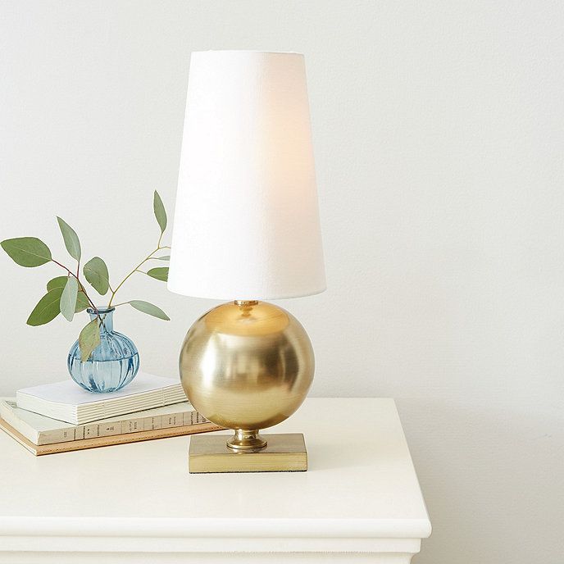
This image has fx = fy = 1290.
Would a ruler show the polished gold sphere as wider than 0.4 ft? yep
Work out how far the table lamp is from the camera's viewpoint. As far as I can tell, the table lamp is 5 ft from the camera.
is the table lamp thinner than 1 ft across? yep
